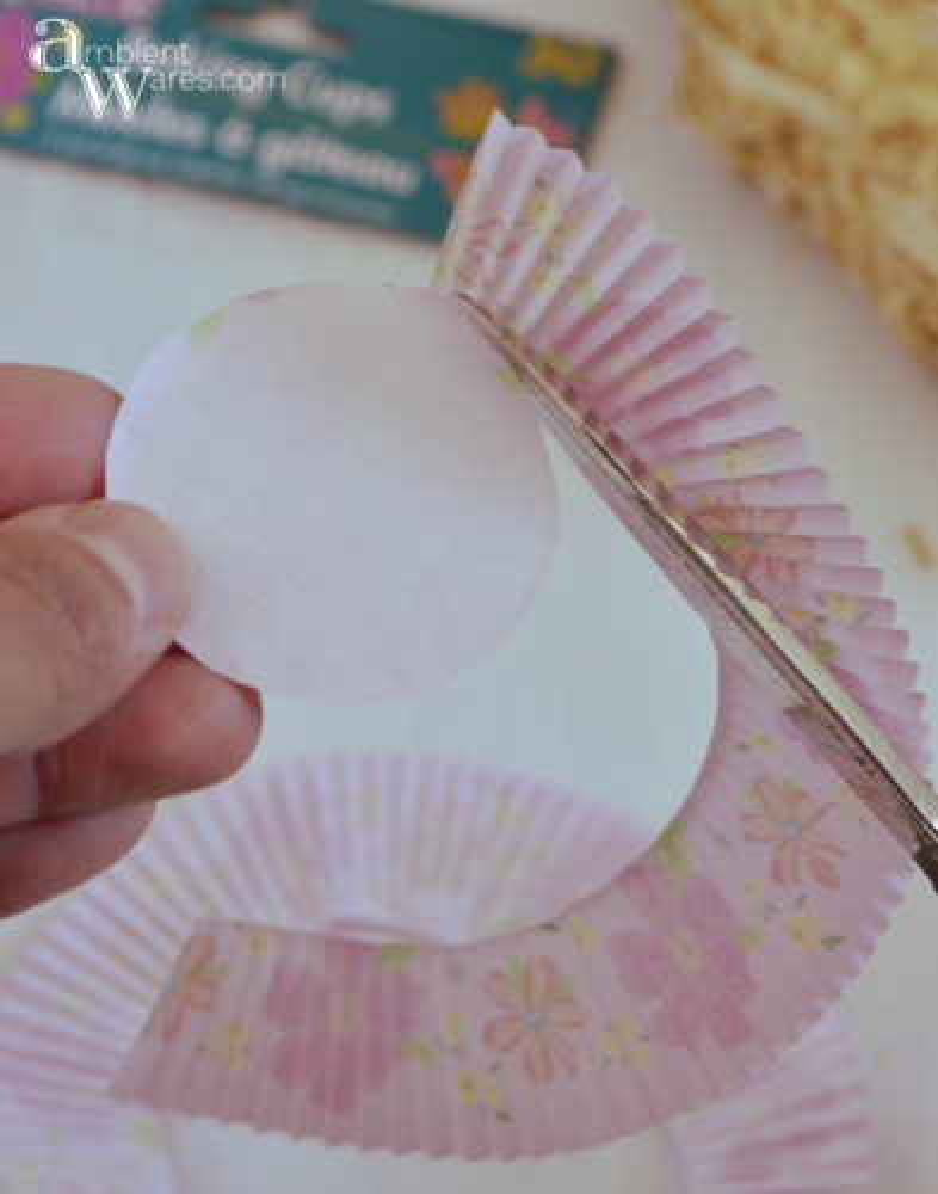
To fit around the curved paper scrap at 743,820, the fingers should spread 10 centimeters.
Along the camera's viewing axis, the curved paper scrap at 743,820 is 27 centimeters out.
